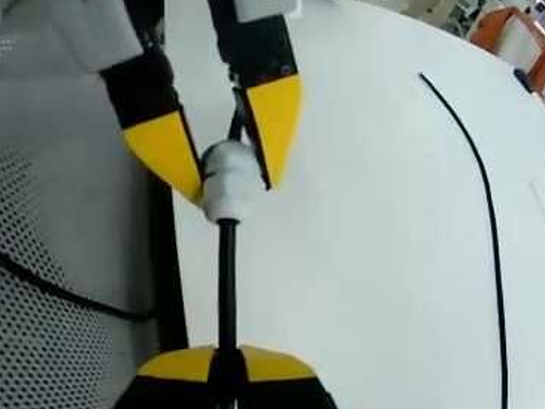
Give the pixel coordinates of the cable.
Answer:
(227, 281)

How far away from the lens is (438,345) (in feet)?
0.742

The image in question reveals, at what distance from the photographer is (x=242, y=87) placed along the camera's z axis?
99 mm

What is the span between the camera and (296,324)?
205mm

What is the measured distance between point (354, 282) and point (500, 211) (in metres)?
0.270

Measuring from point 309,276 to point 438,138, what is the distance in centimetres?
27.2

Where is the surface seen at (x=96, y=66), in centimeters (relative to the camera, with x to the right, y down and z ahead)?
(-5.2, -4.3, 7.9)

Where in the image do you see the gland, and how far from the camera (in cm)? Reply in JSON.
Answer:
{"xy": [229, 178], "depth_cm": 10.9}

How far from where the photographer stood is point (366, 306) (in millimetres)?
226

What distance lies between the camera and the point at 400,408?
0.631ft

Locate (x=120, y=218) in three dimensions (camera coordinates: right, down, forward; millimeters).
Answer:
(-108, 10, 207)

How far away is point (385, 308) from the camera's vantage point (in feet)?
0.754

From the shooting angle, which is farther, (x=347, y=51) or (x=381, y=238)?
(x=347, y=51)

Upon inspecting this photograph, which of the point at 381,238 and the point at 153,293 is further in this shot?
the point at 381,238

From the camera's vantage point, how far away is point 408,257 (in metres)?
0.259

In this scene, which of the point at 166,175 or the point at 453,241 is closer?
the point at 166,175

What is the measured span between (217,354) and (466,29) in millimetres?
4072

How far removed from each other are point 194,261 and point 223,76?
0.649ft

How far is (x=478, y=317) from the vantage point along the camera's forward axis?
9.93 inches
